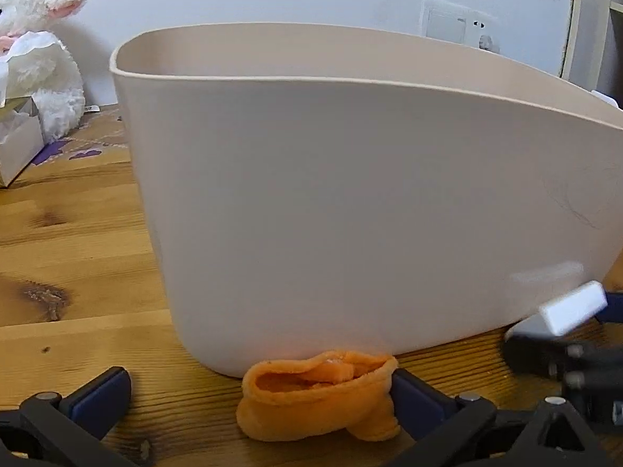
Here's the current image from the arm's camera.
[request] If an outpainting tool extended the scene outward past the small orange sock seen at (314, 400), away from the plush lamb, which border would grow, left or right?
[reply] right
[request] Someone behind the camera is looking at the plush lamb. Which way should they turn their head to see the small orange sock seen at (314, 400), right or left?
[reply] right
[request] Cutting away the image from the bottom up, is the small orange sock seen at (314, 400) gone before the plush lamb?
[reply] yes
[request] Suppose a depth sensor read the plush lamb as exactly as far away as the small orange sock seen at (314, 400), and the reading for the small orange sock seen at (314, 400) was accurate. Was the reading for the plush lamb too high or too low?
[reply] too low
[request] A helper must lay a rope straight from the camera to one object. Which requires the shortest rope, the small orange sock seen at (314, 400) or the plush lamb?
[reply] the small orange sock
